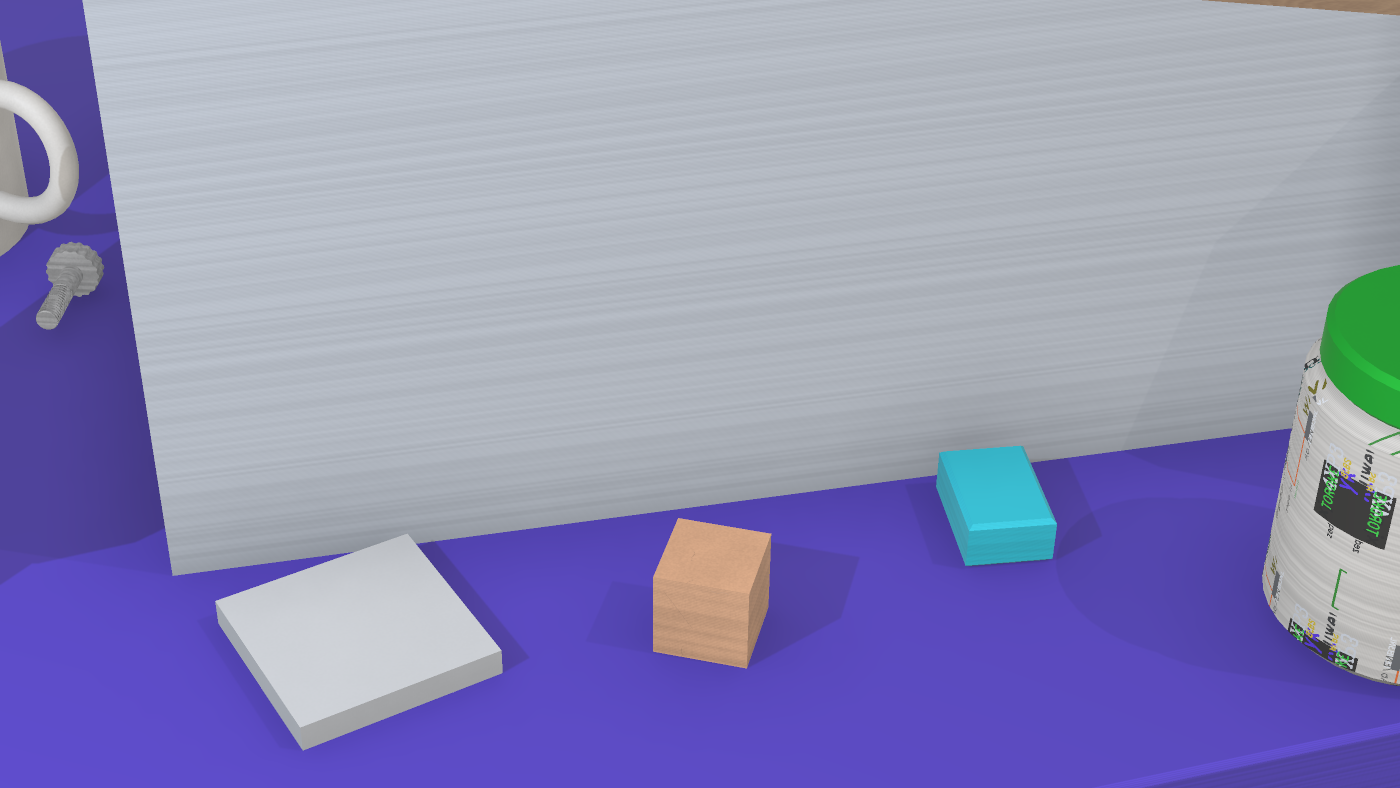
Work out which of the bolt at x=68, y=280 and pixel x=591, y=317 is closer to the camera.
pixel x=591, y=317

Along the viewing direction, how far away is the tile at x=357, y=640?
653 millimeters

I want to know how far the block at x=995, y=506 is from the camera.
696 millimeters

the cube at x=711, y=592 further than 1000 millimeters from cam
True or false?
false

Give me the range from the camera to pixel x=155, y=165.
610 millimeters

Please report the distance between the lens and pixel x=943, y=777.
623 millimeters

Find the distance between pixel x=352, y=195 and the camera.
629 millimeters

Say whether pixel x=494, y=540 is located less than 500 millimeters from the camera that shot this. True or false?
false

